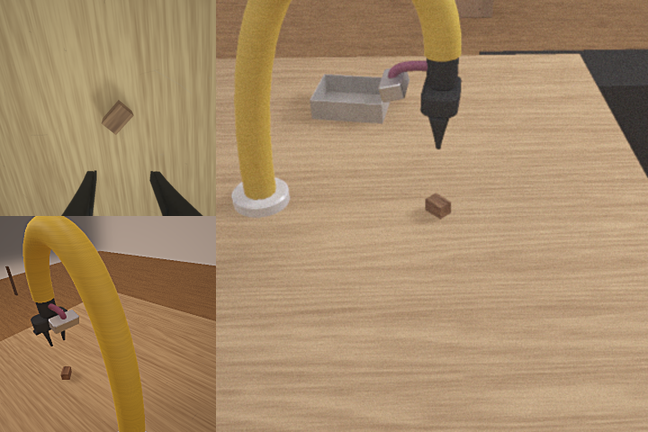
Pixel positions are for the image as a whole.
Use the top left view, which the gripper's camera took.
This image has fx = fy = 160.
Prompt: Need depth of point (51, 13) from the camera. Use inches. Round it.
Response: About 8 in from the camera.

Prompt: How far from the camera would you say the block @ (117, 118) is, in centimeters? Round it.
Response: About 19 cm.

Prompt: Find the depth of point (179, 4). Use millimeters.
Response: Around 182 mm.

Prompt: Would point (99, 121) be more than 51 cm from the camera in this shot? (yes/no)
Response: no

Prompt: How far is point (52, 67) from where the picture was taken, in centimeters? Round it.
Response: Looks like 21 cm.

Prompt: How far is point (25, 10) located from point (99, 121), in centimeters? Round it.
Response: It's about 17 cm.

